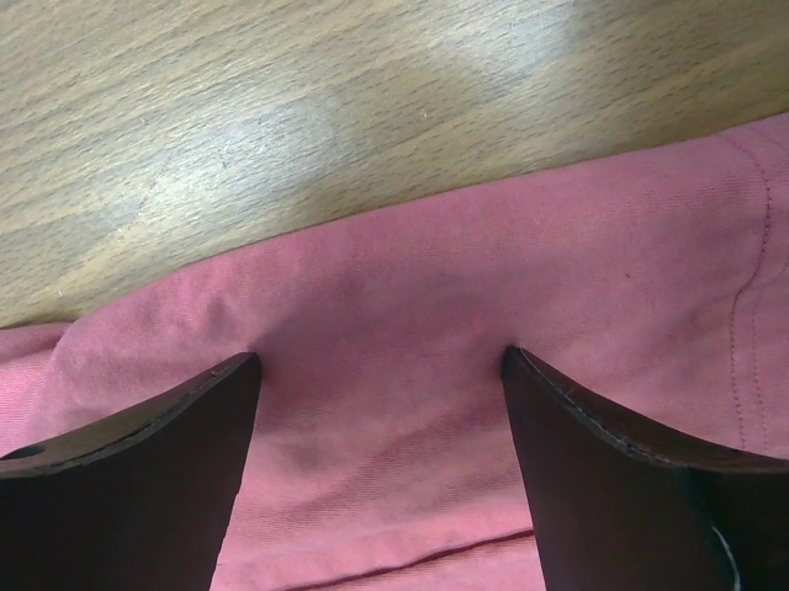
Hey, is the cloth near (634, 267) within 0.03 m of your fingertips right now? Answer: nope
